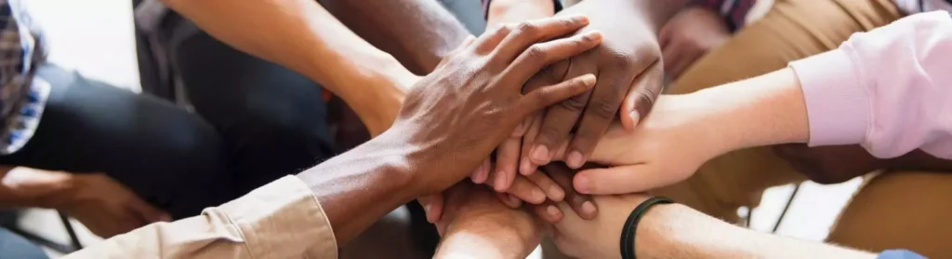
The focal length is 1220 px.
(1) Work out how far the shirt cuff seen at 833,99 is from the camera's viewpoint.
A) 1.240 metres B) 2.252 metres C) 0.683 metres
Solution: A
